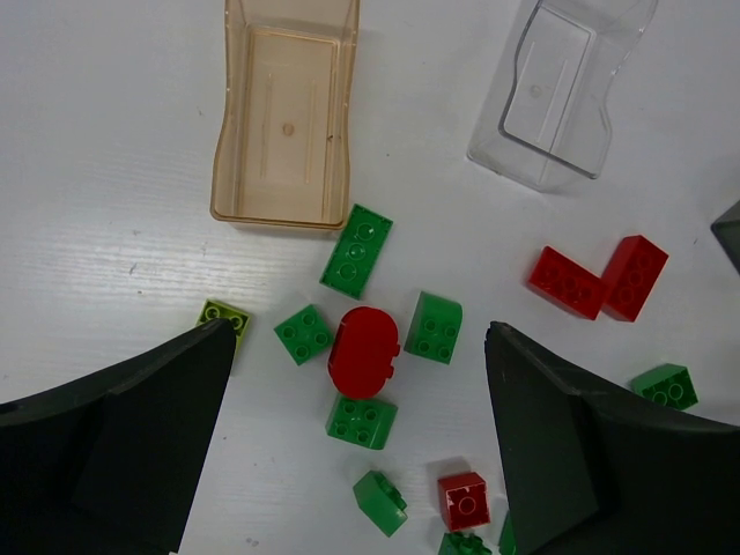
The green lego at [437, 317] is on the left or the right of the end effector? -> right
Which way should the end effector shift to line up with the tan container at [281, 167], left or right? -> left
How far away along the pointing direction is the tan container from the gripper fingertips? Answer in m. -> 0.193
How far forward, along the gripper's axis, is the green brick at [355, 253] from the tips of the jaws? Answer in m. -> 0.145
